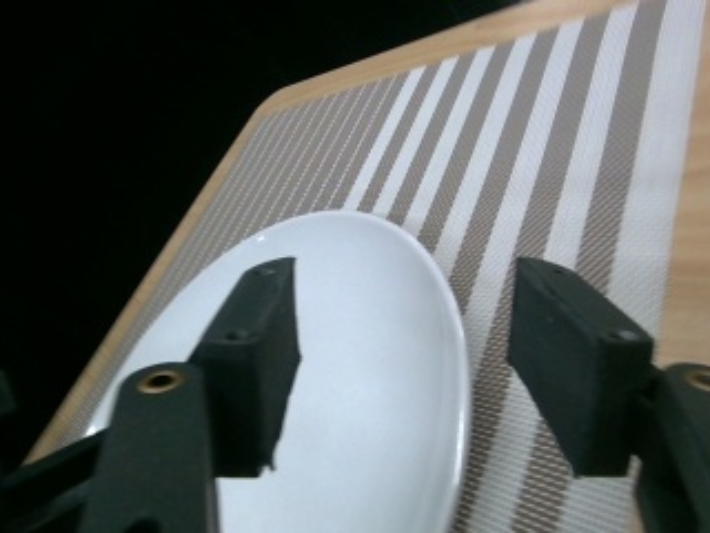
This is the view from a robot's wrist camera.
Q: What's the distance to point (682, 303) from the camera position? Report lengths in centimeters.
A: ~13.0 cm.
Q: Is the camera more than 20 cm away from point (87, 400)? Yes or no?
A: Yes.
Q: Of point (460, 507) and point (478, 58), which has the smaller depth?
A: Point (460, 507).
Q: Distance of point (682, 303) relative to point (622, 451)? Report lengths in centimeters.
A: ~7.5 cm.
